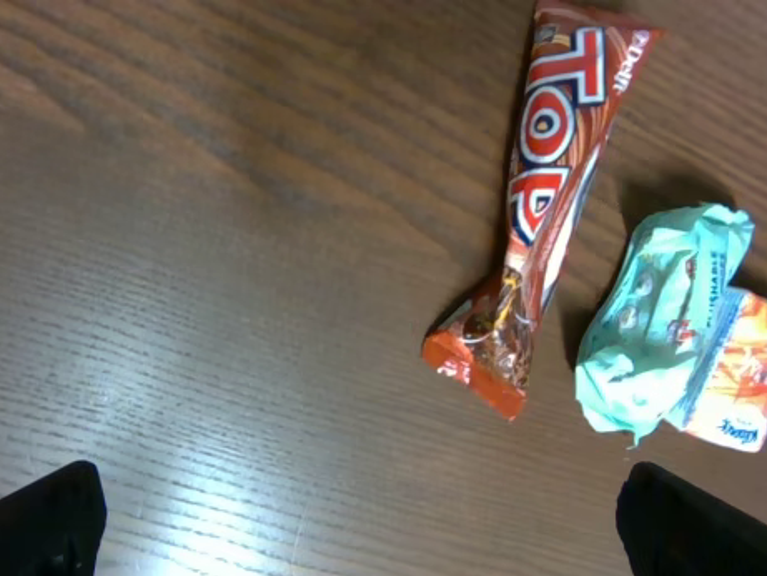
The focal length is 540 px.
From the jaws, how far left or right is the teal packet at (646,340)? right by 13.1 centimetres
Say how far the tool tip is from the orange packet at (591,44). 20.4 centimetres
In the approach direction, what's the distance between the fingertips and the teal packet at (646,340)? 14.2 centimetres
